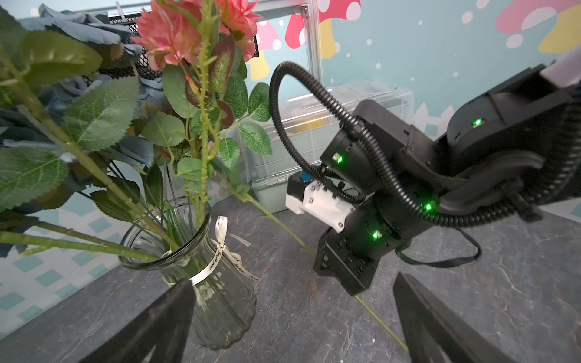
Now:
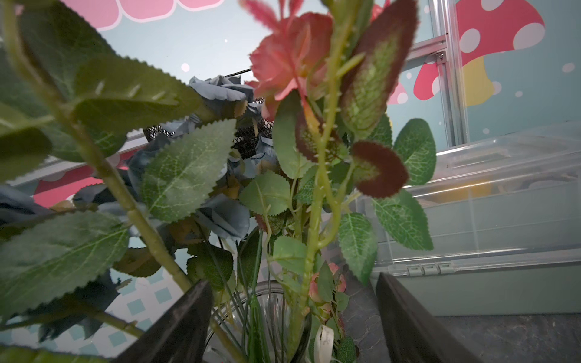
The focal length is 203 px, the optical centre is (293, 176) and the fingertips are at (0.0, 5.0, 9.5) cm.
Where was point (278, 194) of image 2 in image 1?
[174, 130]
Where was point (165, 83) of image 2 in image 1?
[74, 47]
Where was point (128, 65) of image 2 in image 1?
[45, 35]
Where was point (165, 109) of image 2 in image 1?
[75, 67]
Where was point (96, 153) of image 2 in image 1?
[35, 103]
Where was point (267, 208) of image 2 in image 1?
[168, 140]
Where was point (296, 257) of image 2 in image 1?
[195, 170]
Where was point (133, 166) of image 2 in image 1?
[50, 110]
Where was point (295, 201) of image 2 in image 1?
[189, 134]
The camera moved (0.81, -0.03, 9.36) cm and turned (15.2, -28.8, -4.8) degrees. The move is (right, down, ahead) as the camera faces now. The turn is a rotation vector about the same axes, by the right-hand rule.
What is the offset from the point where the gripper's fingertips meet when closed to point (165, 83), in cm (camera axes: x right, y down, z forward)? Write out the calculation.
In image 1: (74, 47)
Lens distortion: small
With the camera's turn undone = (74, 47) rotated by (-15.2, 28.8, 4.8) degrees = (241, 128)
Parallax in x = 241 - 165 = 76 px
Pixels from centre = 241 - 293 = -52 px
Depth = (focal length × move right - pixels from centre × move ahead) / parallax = (203 × 0.81 - (-52) × 9.36) / 76 = (164.43 - (-486.72)) / 76 = 651.15 / 76 = 8.6 cm
Right of the camera ≈ -5.4 cm
Down from the camera ≈ -3.7 cm
From the fingertips = (right, down, depth) - fingertips = (-5.4, -3.7, 8.6) - (0.0, 5.0, 9.5) = (-5.4, -8.7, -0.9) cm
Between the fingers? no
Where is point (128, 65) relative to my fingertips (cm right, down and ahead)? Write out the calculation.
In image 1: (45, 35)
Lens distortion: small
With the camera's turn undone = (45, 35) rotated by (-15.2, 28.8, 4.8) degrees = (229, 123)
Parallax in x = 229 - 128 = 101 px
Pixels from centre = 229 - 293 = -64 px
Depth = (focal length × move right - pixels from centre × move ahead) / parallax = (203 × 0.81 - (-64) × 9.36) / 101 = (164.43 - (-599.04)) / 101 = 763.47 / 101 = 7.6 cm
Right of the camera ≈ -6.1 cm
Down from the camera ≈ -3.9 cm
From the fingertips = (right, down, depth) - fingertips = (-6.1, -3.9, 7.6) - (0.0, 5.0, 9.5) = (-6.1, -8.9, -1.9) cm
Between the fingers? no
